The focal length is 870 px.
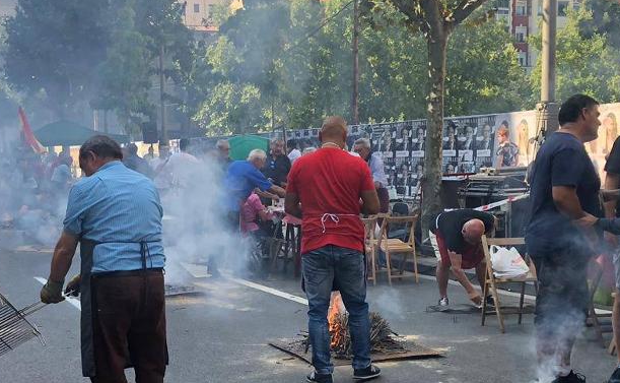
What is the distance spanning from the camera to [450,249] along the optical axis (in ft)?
30.3

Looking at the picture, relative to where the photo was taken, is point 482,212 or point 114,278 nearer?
point 114,278

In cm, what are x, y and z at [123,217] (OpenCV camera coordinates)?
(-108, 15, 497)

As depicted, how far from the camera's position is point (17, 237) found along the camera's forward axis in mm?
18883

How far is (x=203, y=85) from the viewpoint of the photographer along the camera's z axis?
42303 mm

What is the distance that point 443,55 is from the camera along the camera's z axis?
15173 mm

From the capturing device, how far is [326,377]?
642cm

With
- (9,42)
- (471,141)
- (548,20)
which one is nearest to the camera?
(548,20)

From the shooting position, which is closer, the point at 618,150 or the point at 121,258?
the point at 121,258

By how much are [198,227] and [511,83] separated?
40317 mm

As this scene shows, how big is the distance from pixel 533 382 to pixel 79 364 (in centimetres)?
367

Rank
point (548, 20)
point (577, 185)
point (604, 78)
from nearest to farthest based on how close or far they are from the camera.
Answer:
point (577, 185)
point (548, 20)
point (604, 78)

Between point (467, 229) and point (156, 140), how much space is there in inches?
1037

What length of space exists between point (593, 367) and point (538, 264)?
1.39m

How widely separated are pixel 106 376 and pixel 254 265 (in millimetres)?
7702

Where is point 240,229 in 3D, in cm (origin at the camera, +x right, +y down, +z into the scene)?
(-101, 55, 1259)

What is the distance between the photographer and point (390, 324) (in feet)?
28.7

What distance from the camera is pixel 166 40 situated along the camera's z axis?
127 ft

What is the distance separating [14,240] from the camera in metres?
18.2

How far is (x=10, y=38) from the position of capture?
135 feet

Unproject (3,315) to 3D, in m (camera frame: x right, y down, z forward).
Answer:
(-1.85, 0.75, 5.15)

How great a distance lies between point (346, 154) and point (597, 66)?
50339 millimetres
